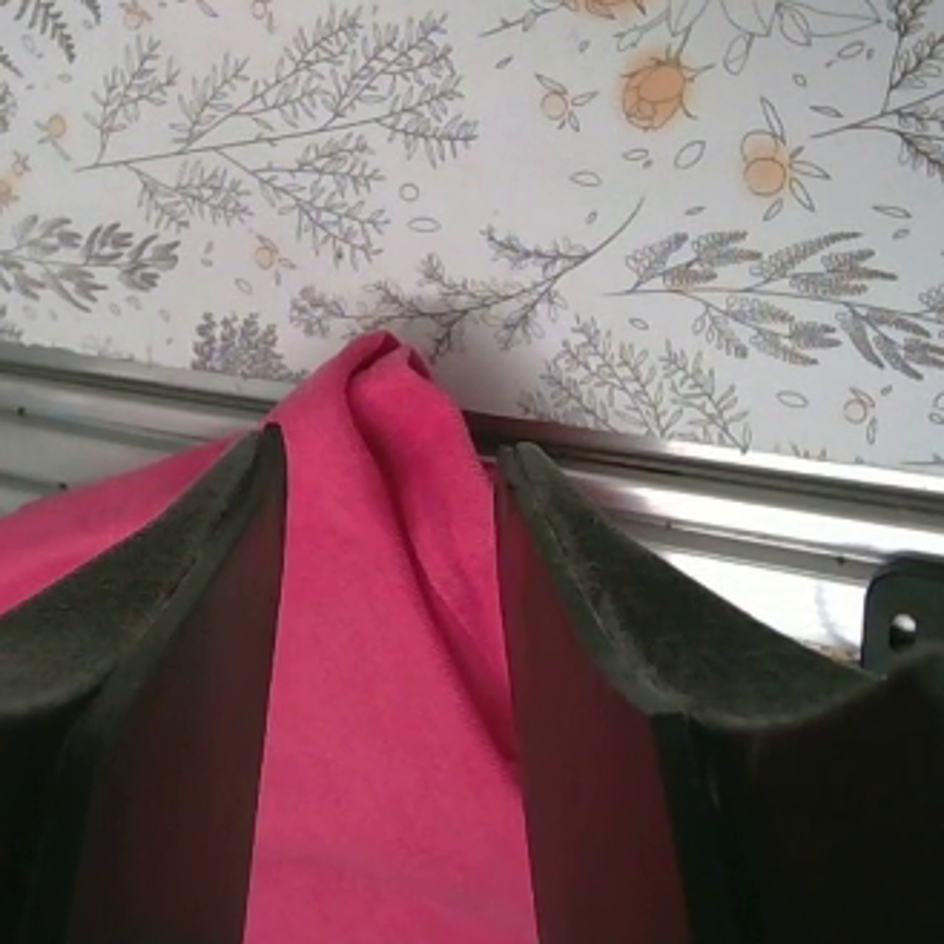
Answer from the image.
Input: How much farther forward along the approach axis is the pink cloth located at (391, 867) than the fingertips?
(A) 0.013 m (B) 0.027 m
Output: (A) 0.013 m
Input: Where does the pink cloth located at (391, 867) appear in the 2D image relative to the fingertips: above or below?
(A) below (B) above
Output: (A) below
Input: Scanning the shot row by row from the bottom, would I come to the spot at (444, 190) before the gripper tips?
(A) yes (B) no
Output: (B) no
